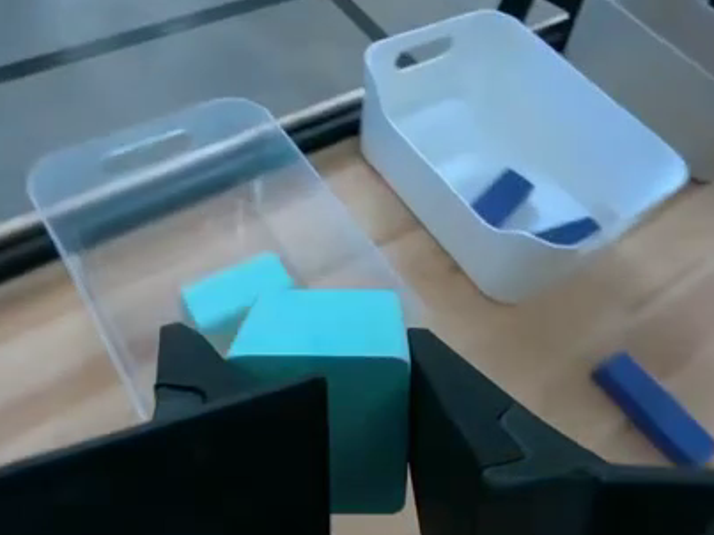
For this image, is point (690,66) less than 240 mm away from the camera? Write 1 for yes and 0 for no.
0
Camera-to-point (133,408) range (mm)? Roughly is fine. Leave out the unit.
310
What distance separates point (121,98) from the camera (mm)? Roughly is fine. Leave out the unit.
1602
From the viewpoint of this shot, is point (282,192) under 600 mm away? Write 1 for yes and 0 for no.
1
